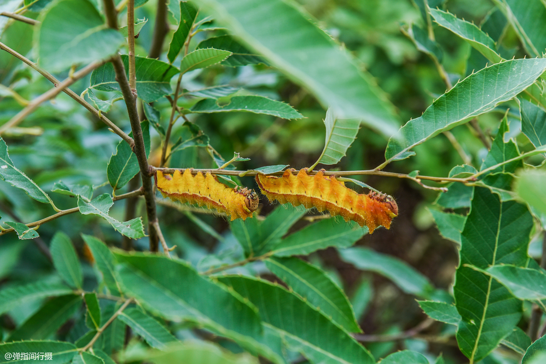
### How big is the green leaf at (249, 106) along its longest side? Round it. Write numbers in words.
five centimetres

### Judging from the image, how far is the green leaf at (249, 106) from the caterpillar body segment at (329, 197)? Round it. Write numbers in words.
six centimetres

### What would a ruler say the caterpillar body segment at (329, 197) is, lengthwise? Round it. Write numbers in words.
seven centimetres

### Determine whether the caterpillar body segment at (329, 197) is wider than 2.7 centimetres. (Y/N)
N

